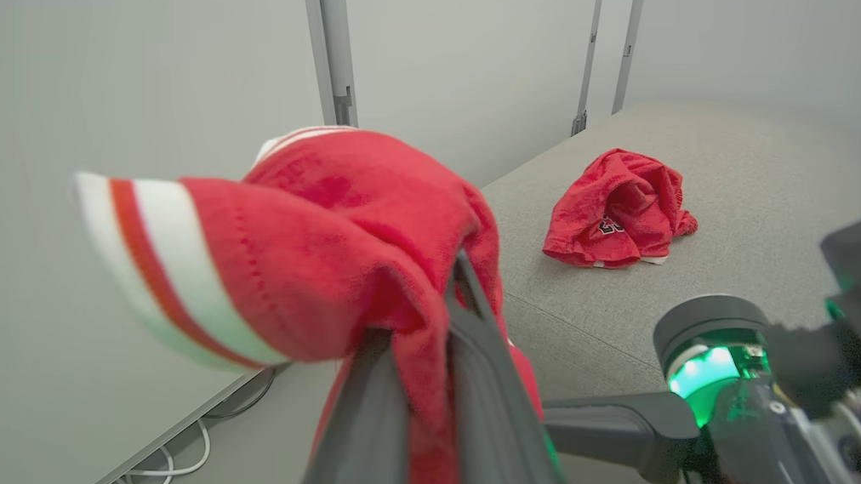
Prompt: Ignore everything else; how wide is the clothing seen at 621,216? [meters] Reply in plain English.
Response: The real-world width of the clothing seen at 621,216 is close to 0.136m.

